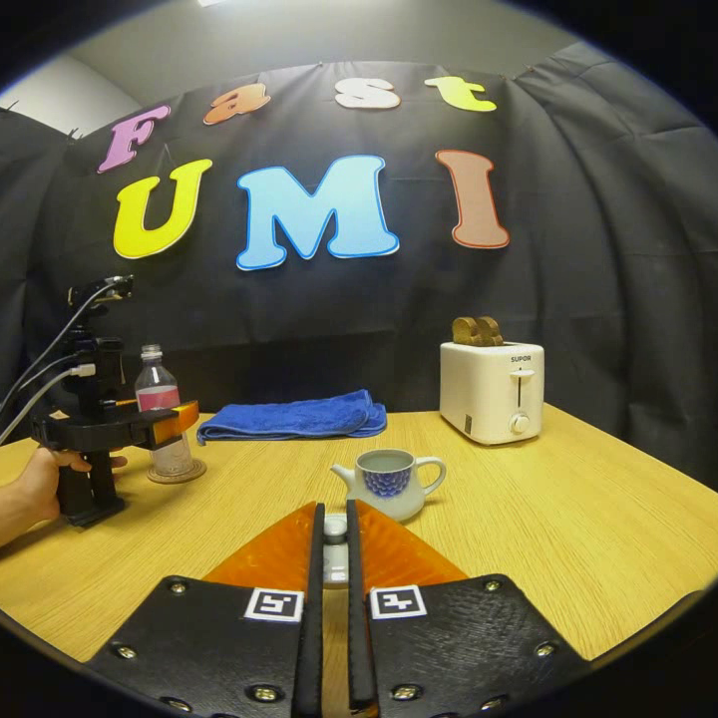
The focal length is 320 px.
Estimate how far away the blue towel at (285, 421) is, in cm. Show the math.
Actual size ≈ 36.6 cm
Opposite edges: (198, 431), (385, 411)
Size in pixels = √((385 − 198)² + (431 − 411)²) = 188 px
Depth = focal length × actual size ÷ size in pixels = 320 × 36.6 ÷ 188 = 62.3 cm
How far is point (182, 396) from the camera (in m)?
0.732
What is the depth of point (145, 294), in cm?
68.0
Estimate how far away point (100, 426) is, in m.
0.231
